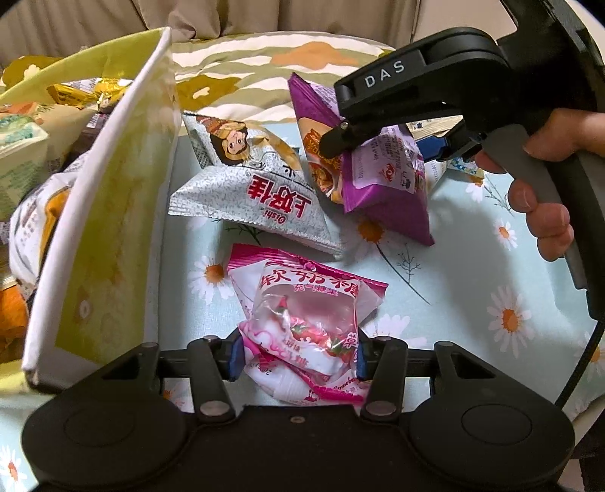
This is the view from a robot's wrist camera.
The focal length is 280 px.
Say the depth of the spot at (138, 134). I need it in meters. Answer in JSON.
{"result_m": 0.130}
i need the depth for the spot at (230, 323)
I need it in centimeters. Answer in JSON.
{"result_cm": 18.1}
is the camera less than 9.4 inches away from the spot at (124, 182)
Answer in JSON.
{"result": true}
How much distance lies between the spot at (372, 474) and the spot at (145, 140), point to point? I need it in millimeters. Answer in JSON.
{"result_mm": 186}
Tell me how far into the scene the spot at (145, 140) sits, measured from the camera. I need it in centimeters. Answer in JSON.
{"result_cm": 14.2}
